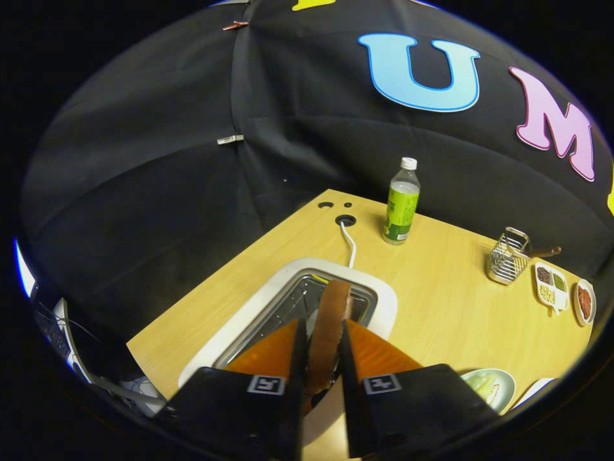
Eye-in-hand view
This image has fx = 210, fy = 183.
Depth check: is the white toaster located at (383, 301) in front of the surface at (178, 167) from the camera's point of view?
Yes

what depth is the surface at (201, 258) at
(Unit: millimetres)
Estimated at 740 mm.

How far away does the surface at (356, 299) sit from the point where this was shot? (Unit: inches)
6.7 in, roughly.

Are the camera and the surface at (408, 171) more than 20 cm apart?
Yes

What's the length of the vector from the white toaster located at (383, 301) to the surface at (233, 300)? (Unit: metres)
Roughly 0.295 m in a straight line.

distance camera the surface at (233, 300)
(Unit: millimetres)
The depth is 354 mm.

